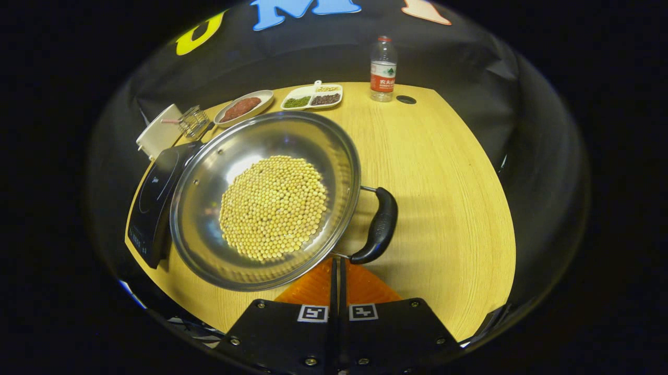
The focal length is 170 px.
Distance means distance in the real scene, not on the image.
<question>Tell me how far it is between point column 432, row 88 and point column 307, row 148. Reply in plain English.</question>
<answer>approx 53.4 centimetres</answer>
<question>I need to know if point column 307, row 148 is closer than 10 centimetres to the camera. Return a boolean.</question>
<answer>False</answer>
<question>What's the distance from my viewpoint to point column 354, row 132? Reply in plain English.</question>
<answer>The camera is 29.9 centimetres from point column 354, row 132.</answer>
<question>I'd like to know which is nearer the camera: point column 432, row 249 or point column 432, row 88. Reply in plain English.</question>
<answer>Point column 432, row 249.</answer>
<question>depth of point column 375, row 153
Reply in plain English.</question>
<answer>26.3 centimetres from the camera.</answer>
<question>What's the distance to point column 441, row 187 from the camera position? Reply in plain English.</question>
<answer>It's about 21.3 centimetres away.</answer>
